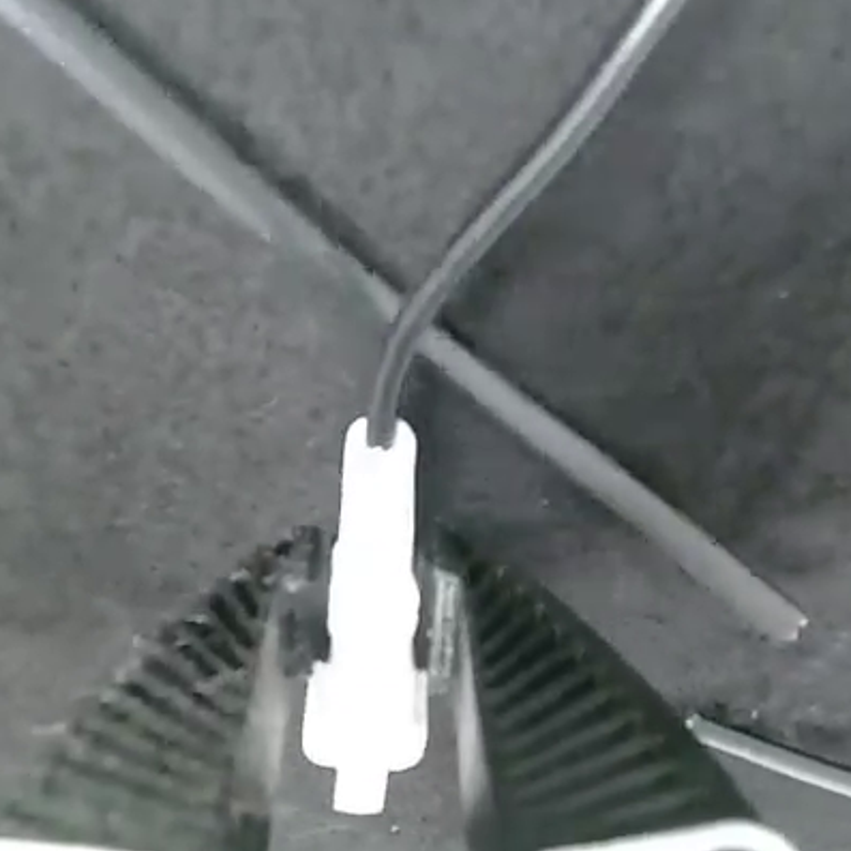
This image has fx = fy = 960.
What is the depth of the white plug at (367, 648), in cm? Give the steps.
True span ≈ 4.8 cm
Edge pixels: (362, 814), (374, 447)
Span in the image = √((374 − 362)² + (814 − 447)²) = 367 px
Depth = focal length × true span / span in the image = 960 × 4.8 / 367 = 12.6 cm
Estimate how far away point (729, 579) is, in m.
0.136
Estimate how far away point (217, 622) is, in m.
0.110
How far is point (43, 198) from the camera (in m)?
0.109
